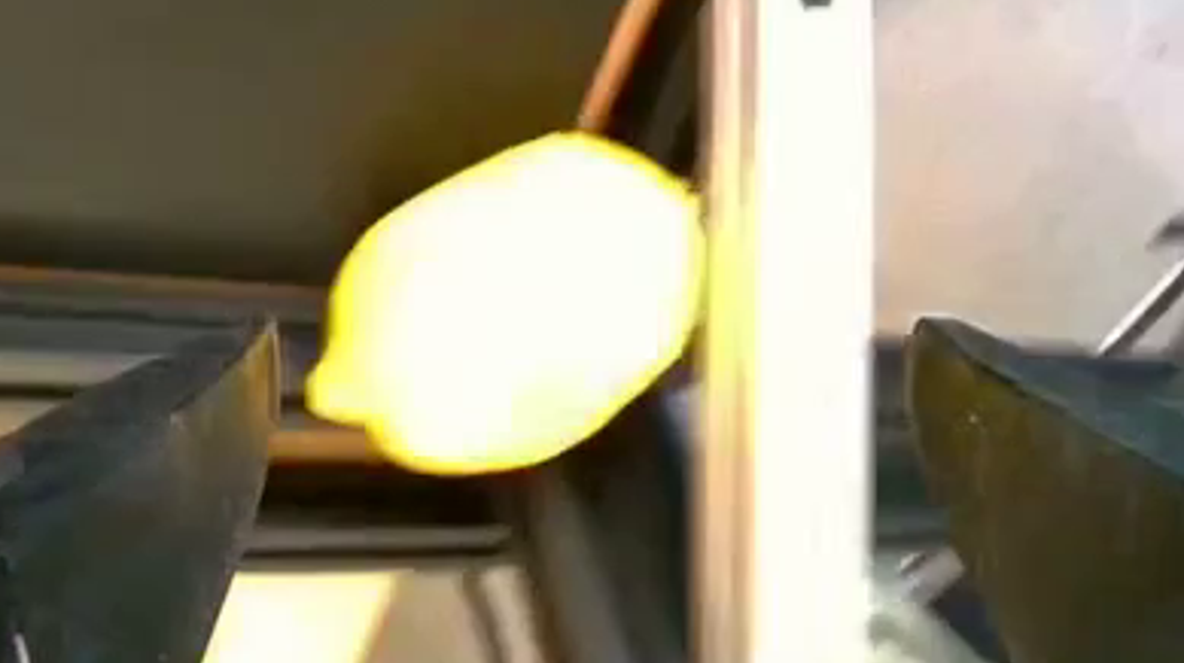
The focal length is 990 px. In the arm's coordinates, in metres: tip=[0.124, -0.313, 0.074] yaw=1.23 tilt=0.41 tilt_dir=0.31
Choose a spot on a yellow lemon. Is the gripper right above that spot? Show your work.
Yellow lemon: at (512, 302)
Spot straight below the gripper: (417, 30)
Offset right in the image ≈ 0.009 m
Offset up in the image ≈ -0.036 m
Image right, in the arm's axes = (cos(yaw), sin(yaw)) = (cos(1.23), sin(1.23)) = (0.334, 0.942)
Image up, in the arm's axes = (-sin(yaw), cos(yaw)) = (-0.942, 0.334)
Move = offset right * image right + offset up * image up = 0.009 * (0.334, 0.942) + (-0.036) * (-0.942, 0.334) = (0.037, -0.004) m
Target = tip + move = (0.124, -0.313) + (0.037, -0.004) = (0.161, -0.317) m
Length of the move = sqrt(0.037^2 + (-0.004)^2) = 0.037 m
Lined up (within 0.02 m)? 0.037 >= 0.02, so no
